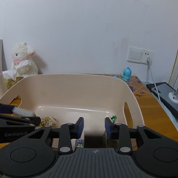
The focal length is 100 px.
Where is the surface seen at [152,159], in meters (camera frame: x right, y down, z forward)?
(0.035, 0.039, 0.039)

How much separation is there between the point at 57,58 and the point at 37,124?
1.508ft

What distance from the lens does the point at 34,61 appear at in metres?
0.540

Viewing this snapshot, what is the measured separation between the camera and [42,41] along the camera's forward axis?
0.482 metres

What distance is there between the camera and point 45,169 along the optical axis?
0.036 metres

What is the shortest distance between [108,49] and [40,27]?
397mm

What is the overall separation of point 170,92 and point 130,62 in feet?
1.057

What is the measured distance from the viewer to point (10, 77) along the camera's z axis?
14.61 inches

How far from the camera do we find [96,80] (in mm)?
276

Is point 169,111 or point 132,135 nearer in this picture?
point 132,135

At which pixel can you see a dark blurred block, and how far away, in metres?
[93, 141], 0.230 metres

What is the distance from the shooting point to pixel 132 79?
55.1 centimetres

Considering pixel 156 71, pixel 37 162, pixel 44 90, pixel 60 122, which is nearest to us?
pixel 37 162

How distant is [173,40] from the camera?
45.4 centimetres

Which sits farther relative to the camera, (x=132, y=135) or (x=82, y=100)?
(x=82, y=100)

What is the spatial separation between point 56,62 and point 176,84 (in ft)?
2.882

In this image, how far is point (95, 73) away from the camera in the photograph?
23.54 inches

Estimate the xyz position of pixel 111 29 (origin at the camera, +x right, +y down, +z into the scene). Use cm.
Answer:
(11.3, -31.6, 46.3)
